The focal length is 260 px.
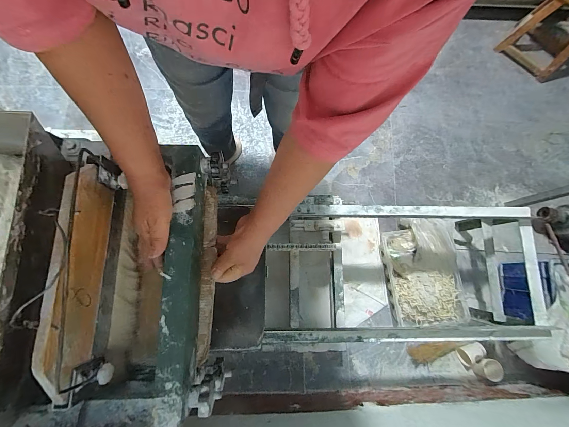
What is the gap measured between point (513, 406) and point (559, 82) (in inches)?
54.95

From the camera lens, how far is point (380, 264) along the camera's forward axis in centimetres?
107.3

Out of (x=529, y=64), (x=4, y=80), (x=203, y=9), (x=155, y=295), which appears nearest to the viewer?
(x=203, y=9)

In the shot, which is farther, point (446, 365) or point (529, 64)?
point (529, 64)

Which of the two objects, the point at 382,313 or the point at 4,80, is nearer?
the point at 382,313

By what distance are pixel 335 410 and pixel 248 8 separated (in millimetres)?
1037

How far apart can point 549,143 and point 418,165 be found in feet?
2.044

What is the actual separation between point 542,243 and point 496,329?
1.646 ft

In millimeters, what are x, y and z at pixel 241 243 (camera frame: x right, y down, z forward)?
(-66, 45, 401)

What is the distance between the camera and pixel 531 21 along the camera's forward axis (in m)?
1.216

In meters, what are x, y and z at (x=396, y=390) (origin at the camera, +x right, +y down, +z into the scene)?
(0.400, 0.633, 0.939)

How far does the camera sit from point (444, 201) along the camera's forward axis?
1.125 m

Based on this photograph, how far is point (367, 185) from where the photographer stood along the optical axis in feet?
3.695

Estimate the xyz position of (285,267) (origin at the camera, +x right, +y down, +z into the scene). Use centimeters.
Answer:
(0.2, 21.2, 103.8)

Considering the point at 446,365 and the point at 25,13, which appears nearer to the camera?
the point at 25,13

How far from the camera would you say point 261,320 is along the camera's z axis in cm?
64.4

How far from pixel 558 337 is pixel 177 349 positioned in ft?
3.644

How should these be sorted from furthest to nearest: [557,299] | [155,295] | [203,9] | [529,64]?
1. [529,64]
2. [557,299]
3. [155,295]
4. [203,9]

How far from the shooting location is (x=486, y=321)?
3.087 ft

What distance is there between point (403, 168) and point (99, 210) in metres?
1.127

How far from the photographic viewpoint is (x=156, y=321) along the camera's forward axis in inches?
16.10

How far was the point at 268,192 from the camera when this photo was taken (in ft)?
1.279

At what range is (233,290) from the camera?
67.0 centimetres
